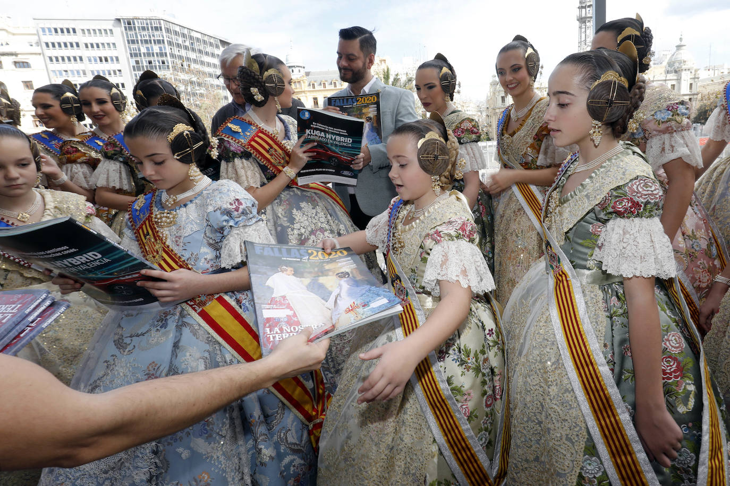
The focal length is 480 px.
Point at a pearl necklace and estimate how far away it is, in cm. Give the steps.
Position in the image: (599, 159)
Endpoints: (573, 173), (622, 147)
Apparent size = sqrt((622 - 573)**2 + (173 - 147)**2) = 55 px
Real size ~ 9.2 cm
Distance = focal length * real size / apparent size = 480 * 9.2 / 55 = 80.3 cm
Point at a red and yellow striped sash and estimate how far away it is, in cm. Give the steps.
Position in the image: (235, 330)
Endpoints: (130, 205), (320, 433)
Apparent size = sqrt((320 - 130)**2 + (433 - 205)**2) = 297 px
Real size ~ 54.3 cm
Distance = focal length * real size / apparent size = 480 * 54.3 / 297 = 87.8 cm
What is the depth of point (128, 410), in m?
0.50
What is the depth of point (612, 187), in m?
0.74
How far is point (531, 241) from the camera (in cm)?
123.6
